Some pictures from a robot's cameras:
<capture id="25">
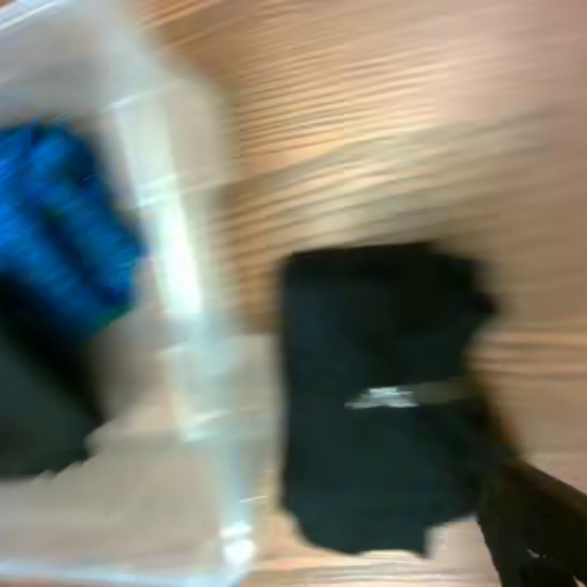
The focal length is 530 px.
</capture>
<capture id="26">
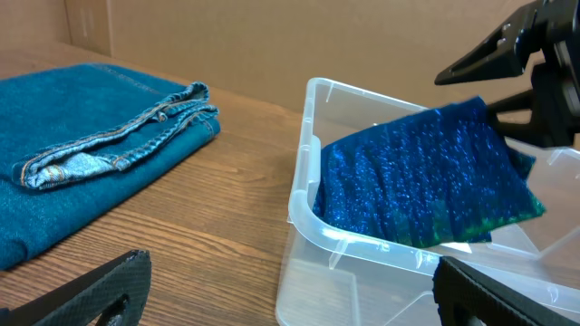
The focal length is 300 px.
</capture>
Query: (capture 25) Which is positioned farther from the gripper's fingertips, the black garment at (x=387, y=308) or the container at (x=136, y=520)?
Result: The container
